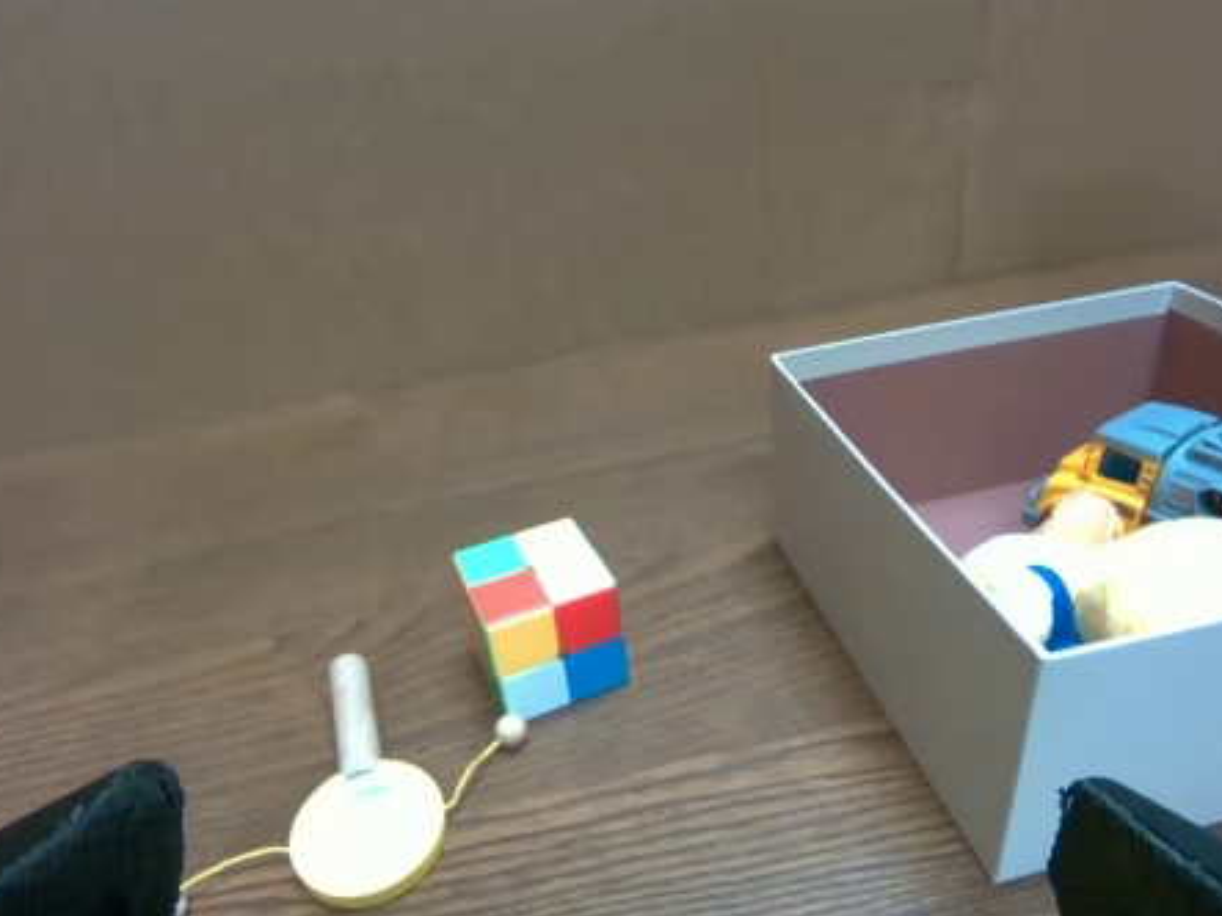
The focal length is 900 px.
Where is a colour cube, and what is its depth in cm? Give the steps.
Location: (539, 583)
Endpoints: (520, 534), (575, 701)
Apparent span = √((575 - 520)² + (701 - 534)²) = 176 px
Actual span ≈ 6.7 cm
Distance from the camera = focal length × actual span / apparent span = 900 × 6.7 / 176 = 34.3 cm
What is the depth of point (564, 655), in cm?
32.6
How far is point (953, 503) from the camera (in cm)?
42.4
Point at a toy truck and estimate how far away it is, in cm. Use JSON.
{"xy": [1176, 462], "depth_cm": 32.2}
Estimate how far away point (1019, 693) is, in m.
0.23
